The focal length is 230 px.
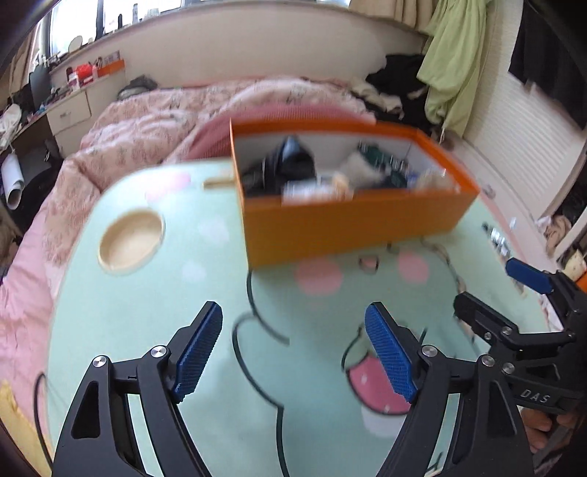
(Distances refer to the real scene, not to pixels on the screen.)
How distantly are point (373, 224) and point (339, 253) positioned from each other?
0.127 ft

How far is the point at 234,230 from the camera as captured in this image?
7.36 inches

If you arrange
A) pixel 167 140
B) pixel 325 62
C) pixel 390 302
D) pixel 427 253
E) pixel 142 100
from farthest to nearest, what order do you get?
pixel 325 62
pixel 142 100
pixel 167 140
pixel 427 253
pixel 390 302

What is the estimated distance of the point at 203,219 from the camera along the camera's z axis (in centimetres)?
19.1

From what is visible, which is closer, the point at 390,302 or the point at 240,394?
the point at 240,394

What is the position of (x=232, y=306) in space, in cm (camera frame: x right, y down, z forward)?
(-4.1, 4.1, 14.6)

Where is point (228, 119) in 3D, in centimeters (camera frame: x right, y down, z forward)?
(-10.1, -20.2, 30.9)

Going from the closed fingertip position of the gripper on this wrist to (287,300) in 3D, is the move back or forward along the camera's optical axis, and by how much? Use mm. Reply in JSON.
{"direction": "forward", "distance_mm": 22}

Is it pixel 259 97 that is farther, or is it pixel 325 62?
pixel 325 62

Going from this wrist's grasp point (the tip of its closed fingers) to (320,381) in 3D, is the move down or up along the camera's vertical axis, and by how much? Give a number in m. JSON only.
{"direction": "down", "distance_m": 0.048}

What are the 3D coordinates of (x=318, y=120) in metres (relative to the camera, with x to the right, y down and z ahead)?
(0.026, -0.125, 0.198)

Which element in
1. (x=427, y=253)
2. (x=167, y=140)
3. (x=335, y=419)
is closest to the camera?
(x=335, y=419)

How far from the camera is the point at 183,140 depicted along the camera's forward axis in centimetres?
47.5

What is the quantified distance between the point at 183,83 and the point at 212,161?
3.742ft

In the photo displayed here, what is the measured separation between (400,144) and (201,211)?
0.247 metres

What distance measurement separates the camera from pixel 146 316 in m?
0.132

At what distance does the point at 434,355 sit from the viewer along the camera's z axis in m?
0.063

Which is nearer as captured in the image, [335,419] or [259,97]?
[335,419]

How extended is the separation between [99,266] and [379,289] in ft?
0.801

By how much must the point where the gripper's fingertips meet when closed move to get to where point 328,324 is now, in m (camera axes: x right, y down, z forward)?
(0.025, 0.018, 0.013)

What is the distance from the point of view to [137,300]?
0.452 feet

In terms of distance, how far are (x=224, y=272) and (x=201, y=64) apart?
1269 mm

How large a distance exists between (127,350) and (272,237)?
0.432ft

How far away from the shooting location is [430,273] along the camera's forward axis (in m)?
0.176

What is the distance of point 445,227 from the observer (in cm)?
19.7

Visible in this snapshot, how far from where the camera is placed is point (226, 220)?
0.632 ft

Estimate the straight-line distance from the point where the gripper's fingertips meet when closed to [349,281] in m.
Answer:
0.056
